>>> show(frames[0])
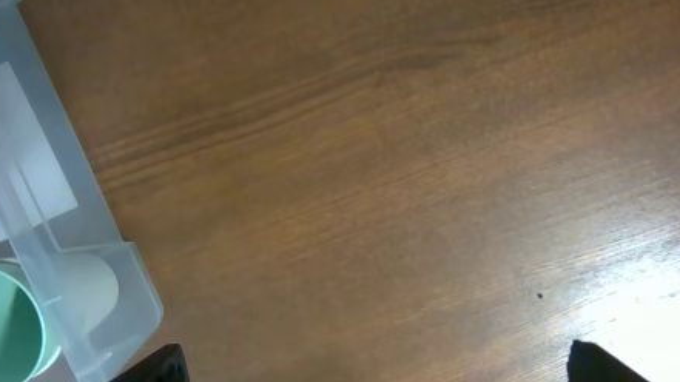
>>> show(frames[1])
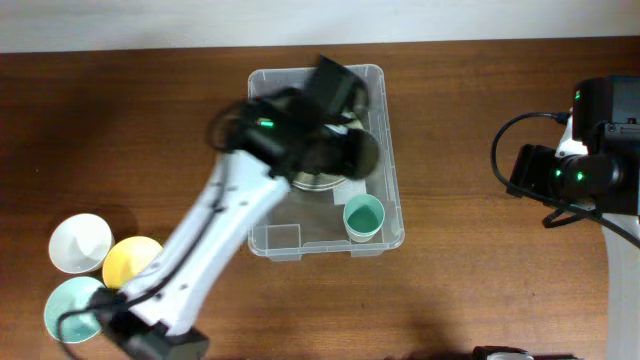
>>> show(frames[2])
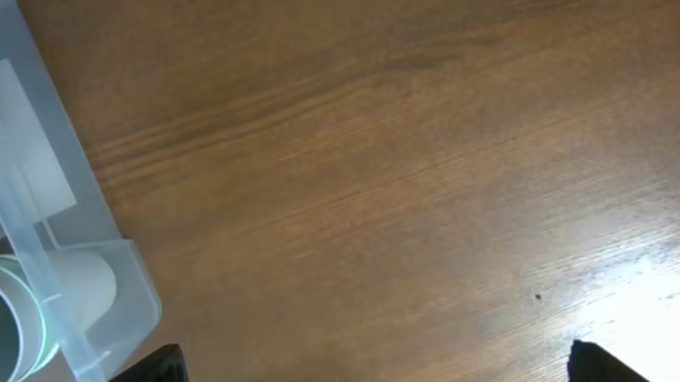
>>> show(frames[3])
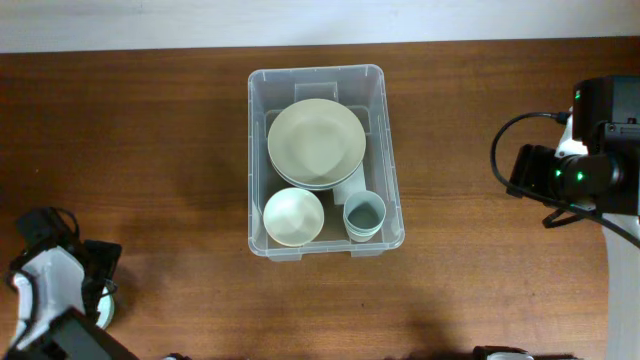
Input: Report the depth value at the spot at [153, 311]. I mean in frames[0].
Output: approx. 403 mm
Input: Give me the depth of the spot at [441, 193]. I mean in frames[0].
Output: approx. 390 mm
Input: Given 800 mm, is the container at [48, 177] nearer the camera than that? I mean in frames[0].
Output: yes
